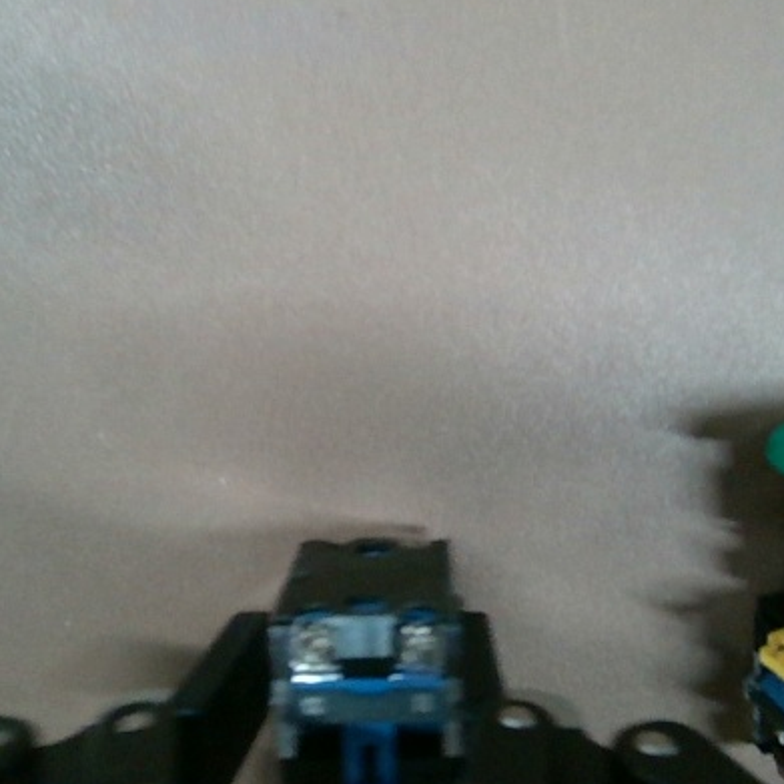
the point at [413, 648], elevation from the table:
3 cm
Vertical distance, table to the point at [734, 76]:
0 cm
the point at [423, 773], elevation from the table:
3 cm
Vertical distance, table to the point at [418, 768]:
3 cm
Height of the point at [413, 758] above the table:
3 cm
